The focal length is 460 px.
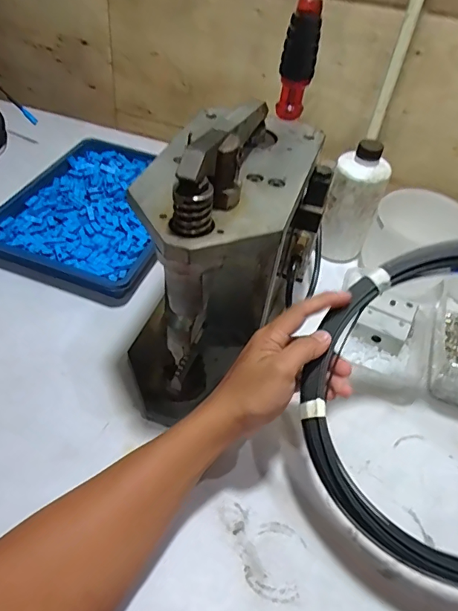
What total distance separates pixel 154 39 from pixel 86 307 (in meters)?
0.591

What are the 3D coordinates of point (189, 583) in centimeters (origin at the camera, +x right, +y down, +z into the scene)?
(-3.3, 23.3, 36.5)

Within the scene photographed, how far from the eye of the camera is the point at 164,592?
357 mm

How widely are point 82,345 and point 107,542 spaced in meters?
0.261

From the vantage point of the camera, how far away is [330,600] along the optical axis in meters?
0.370

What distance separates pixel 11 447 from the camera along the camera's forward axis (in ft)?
1.443

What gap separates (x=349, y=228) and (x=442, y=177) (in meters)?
0.361

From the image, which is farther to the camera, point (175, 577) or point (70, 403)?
point (70, 403)

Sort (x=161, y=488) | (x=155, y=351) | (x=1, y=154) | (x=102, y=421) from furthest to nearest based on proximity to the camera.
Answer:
(x=1, y=154)
(x=155, y=351)
(x=102, y=421)
(x=161, y=488)

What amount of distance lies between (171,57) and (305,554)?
89.1cm

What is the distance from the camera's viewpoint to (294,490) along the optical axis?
439 mm

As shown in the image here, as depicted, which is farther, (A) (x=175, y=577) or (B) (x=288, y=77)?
(B) (x=288, y=77)

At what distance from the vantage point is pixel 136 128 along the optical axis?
3.435ft

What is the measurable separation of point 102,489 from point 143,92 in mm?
868

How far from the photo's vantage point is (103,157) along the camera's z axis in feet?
2.534

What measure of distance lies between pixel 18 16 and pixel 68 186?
488 millimetres

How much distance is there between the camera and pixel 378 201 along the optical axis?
632mm

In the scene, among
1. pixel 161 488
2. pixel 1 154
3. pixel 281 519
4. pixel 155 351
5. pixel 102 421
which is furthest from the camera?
pixel 1 154

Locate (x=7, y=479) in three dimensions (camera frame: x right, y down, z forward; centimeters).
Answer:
(-21.4, 16.8, 41.6)

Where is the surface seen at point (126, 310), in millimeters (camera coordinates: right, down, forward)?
(-133, 7, 586)

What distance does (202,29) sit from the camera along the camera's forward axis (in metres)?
0.869

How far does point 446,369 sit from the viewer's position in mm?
552

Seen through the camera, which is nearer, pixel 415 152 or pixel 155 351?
pixel 155 351
